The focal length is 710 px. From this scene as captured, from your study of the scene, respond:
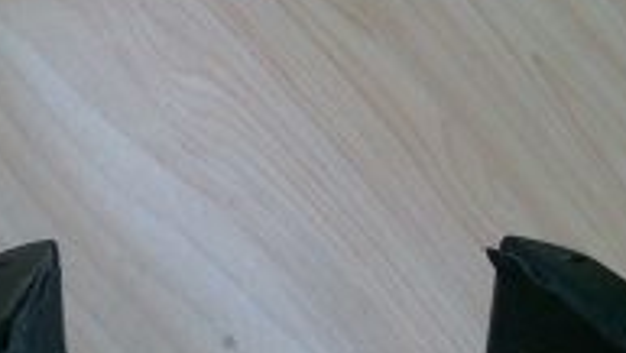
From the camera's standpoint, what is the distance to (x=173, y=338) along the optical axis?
7.86 inches

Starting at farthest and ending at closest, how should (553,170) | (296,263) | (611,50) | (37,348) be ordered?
(611,50) → (553,170) → (296,263) → (37,348)

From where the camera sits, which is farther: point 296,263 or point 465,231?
point 465,231

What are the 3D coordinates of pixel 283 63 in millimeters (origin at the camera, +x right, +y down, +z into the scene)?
(-12, -41, 262)

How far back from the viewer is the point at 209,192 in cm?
22.6

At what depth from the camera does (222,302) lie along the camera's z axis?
210 millimetres

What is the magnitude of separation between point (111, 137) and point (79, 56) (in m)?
0.032

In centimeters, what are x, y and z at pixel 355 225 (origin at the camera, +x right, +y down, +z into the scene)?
(1.3, 1.7, 24.1)

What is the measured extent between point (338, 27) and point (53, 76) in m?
0.111

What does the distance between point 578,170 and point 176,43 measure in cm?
16.3

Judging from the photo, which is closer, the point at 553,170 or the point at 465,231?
the point at 465,231

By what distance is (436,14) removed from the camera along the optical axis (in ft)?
0.993

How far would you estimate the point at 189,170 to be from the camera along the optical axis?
227mm

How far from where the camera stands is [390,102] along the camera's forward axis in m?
0.272

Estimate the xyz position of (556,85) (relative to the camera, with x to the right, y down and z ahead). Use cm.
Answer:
(9.8, -3.6, 30.9)

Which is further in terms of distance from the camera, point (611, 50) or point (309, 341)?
point (611, 50)

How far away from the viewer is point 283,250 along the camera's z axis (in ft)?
0.743

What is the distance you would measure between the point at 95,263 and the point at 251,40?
0.344 ft

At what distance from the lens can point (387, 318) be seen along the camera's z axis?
0.753 ft

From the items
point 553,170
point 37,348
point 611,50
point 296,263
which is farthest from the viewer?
point 611,50

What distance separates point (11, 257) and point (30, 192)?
4.83 inches

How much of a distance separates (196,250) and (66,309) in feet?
0.143

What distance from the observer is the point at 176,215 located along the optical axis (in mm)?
218
